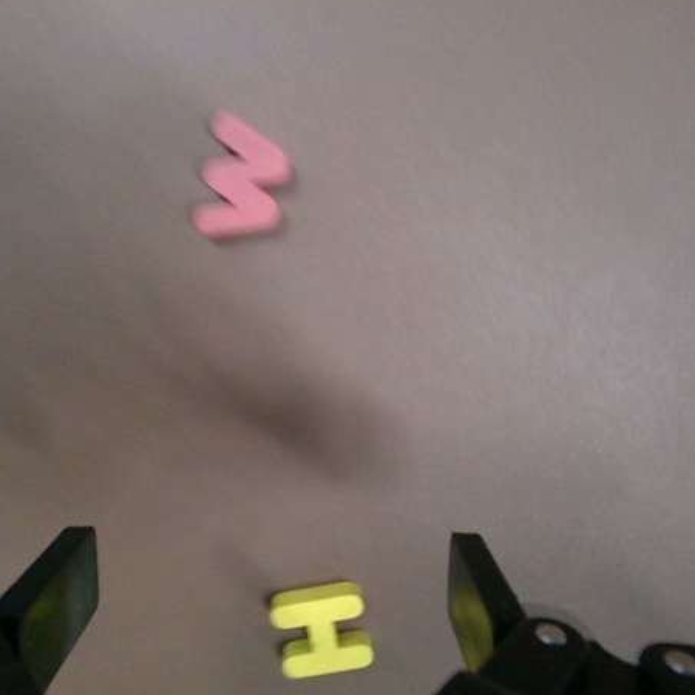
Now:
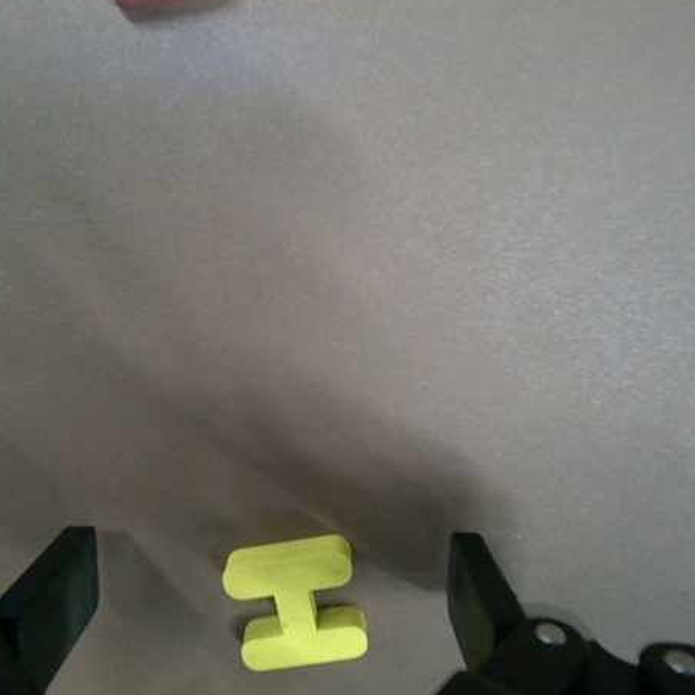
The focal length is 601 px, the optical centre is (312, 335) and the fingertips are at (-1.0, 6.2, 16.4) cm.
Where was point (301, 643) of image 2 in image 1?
[326, 657]
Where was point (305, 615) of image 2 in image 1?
[328, 638]
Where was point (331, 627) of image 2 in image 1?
[347, 646]
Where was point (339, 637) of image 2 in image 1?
[352, 652]
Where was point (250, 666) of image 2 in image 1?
[289, 675]
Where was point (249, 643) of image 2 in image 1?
[288, 659]
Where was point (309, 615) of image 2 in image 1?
[332, 638]
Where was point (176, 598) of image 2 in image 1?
[232, 628]
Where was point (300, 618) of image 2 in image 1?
[325, 640]
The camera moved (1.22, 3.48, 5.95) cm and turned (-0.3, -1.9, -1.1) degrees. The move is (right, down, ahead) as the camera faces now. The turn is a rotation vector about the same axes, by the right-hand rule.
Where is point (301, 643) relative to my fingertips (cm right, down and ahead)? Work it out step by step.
Match in image 1: (326, 657)
Lens distortion: small
Corrected for the turn = (326, 657) rotated by (0.3, 1.9, 1.1) degrees = (340, 654)
Parallax in x = 340 - 301 = 39 px
Pixels from centre = 340 - 312 = 28 px
Depth = (focal length * move right - pixels from centre * move ahead) / parallax = (601 * 1.22 - 28 * 5.95) / 39 = (733.22 - 166.6) / 39 = 566.62 / 39 = 14.5 cm
Right of the camera = (x - centre x) * depth / focal length = (301 - 312) * 14.5 / 601 = -0.3 cm
Down from the camera = (y - centre y) * depth / focal length = (643 - 335) * 14.5 / 601 = 7.4 cm
Offset = (right, down, depth) - fingertips = (-0.3, 7.4, 14.5) - (-1.0, 6.2, 16.4) = (0.7, 1.2, -1.9) cm
Would closing now pinch that exact spot? maybe
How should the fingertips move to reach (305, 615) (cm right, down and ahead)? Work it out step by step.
Match in image 1: (328, 638)
Lens distortion: small
Corrected for the turn = (328, 638) rotated by (0.3, 1.9, 1.1) degrees = (342, 635)
Parallax in x = 342 - 305 = 37 px
Pixels from centre = 342 - 312 = 30 px
Depth = (focal length * move right - pixels from centre * move ahead) / parallax = (601 * 1.22 - 30 * 5.95) / 37 = (733.22 - 178.5) / 37 = 554.72 / 37 = 15.0 cm
Right of the camera = (x - centre x) * depth / focal length = (305 - 312) * 15.0 / 601 = -0.2 cm
Down from the camera = (y - centre y) * depth / focal length = (615 - 335) * 15.0 / 601 = 7.0 cm
Offset = (right, down, depth) - fingertips = (-0.2, 7.0, 15.0) - (-1.0, 6.2, 16.4) = (0.8, 0.8, -1.4) cm
Would closing now pinch that exact spot? yes
